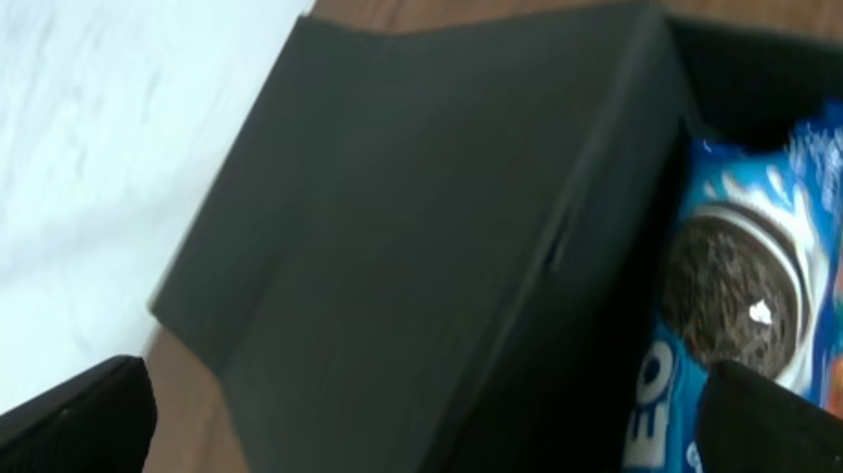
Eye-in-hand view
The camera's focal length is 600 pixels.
- Tell me how much farther the gripper must advance to line up with the box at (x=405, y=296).
- approximately 8.9 cm
- How big is the sideways gap from the hand to the box, and which way?
- left 0.5 cm
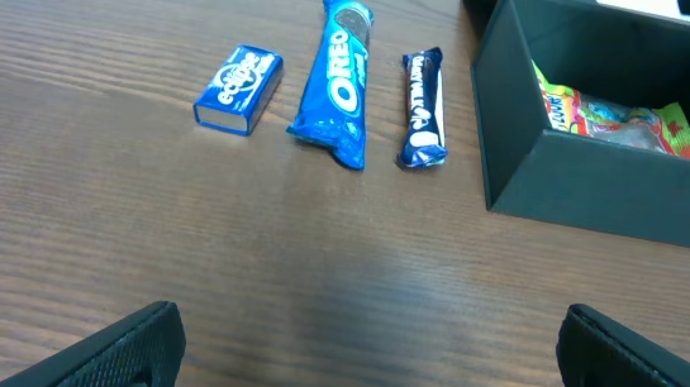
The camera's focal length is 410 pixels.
- Tell me how much farther the gripper must advance to line up with the box at (x=565, y=178).
- approximately 15.9 cm
- How big is the sideways gap from the hand to the box at (x=565, y=178), and which way?
- right 12.3 cm
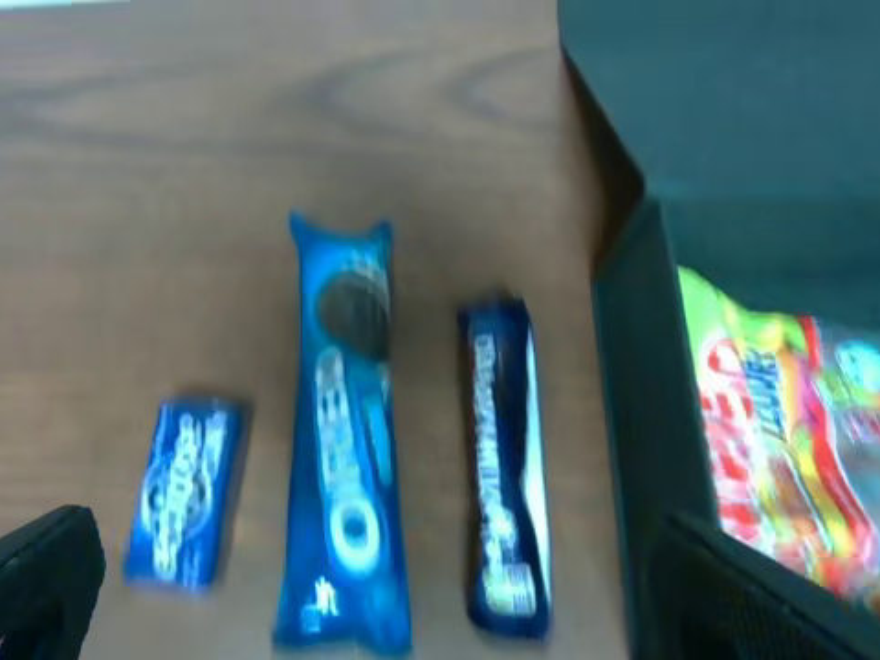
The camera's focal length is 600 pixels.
- Tell me how much farther the gripper must advance to line up with the box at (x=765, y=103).
- approximately 23.6 cm
- How big is the sideways gap from the hand to the box, and which way?
- right 19.2 cm
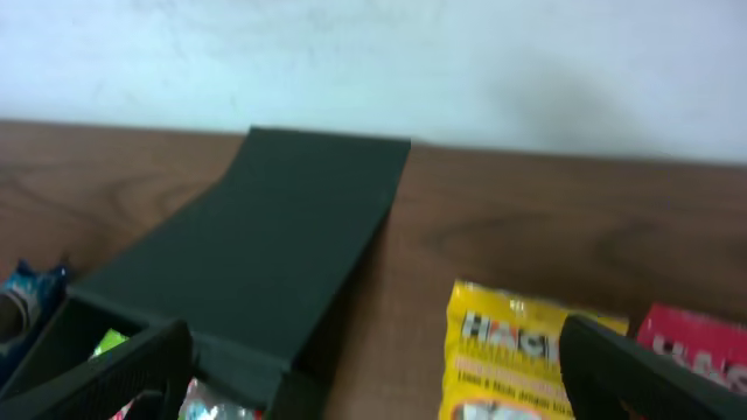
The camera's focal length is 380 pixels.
- Tell me how much farther the gripper must advance to line up with the yellow packet at (x=502, y=375).
- approximately 10.1 cm
- How big is the sideways gap from the hand to the red packet at (x=704, y=342), and which way?
- right 20.1 cm
